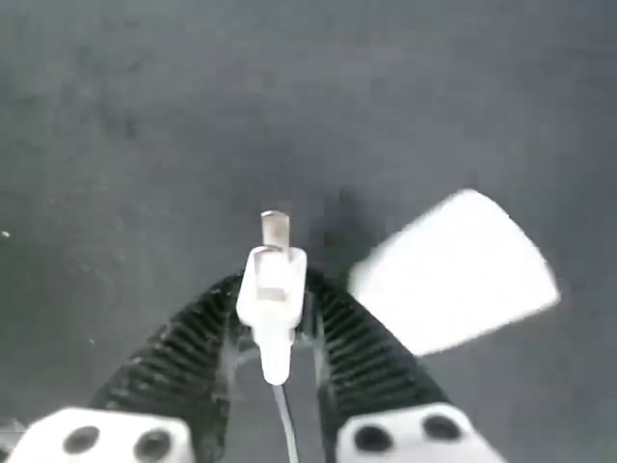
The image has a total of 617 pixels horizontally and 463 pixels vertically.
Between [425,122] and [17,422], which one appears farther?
[17,422]

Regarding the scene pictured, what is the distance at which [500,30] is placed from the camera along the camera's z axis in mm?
99

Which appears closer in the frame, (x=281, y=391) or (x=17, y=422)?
(x=281, y=391)

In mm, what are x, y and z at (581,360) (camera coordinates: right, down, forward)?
(101, 48, 159)

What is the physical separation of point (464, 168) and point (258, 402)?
134 mm

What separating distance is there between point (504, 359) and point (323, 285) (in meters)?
0.08

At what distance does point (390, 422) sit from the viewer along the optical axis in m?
0.08

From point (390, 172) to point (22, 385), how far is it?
0.19 metres

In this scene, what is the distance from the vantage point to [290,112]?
115mm

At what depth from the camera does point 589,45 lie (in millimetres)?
99

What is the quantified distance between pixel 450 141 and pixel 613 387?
0.13m

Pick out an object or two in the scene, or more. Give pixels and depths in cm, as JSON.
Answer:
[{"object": "smeared white block", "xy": [453, 275], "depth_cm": 14.1}, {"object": "white two-prong plug", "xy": [272, 313], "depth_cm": 11.5}]

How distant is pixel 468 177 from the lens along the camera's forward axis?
0.12 m

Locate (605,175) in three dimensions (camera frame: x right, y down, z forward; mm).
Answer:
(81, -14, 117)

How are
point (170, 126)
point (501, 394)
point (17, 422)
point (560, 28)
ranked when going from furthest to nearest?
point (17, 422), point (501, 394), point (170, 126), point (560, 28)

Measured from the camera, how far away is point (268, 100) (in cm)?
11.3

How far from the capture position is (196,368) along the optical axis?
9.2 centimetres

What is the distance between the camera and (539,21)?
97 millimetres
